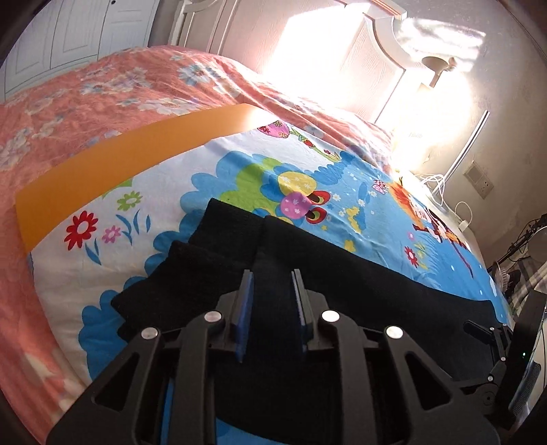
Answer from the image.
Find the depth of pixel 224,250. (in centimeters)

16.2 cm.

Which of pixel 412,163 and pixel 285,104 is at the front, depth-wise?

Pixel 285,104.

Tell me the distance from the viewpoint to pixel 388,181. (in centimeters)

44.3 cm.

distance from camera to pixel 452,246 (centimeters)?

36.8 cm.

